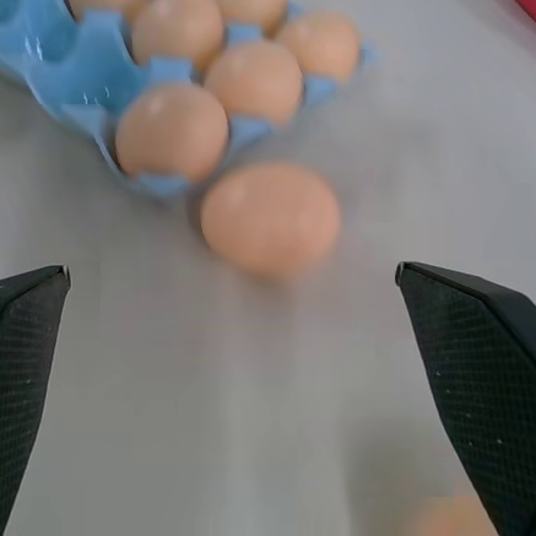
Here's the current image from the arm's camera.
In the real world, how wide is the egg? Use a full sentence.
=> The egg is approximately 5cm in width.
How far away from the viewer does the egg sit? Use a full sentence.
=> Seen from the camera, the egg lies at a depth of 19cm.
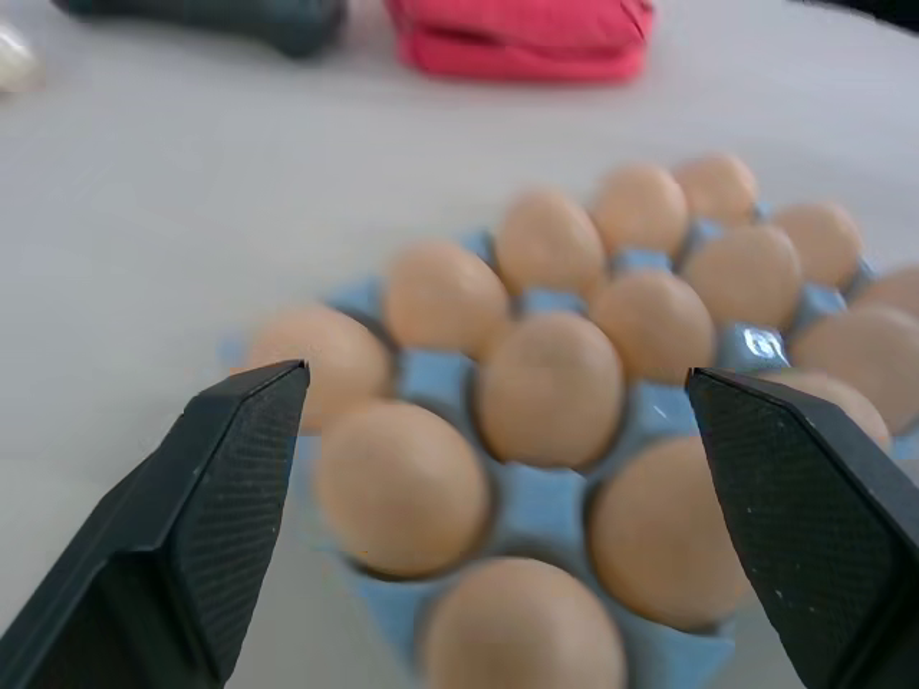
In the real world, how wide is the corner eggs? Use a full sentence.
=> The corner eggs is approximately 4cm in width.
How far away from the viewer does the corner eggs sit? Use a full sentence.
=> Seen from the camera, the corner eggs lies at a depth of 12cm.
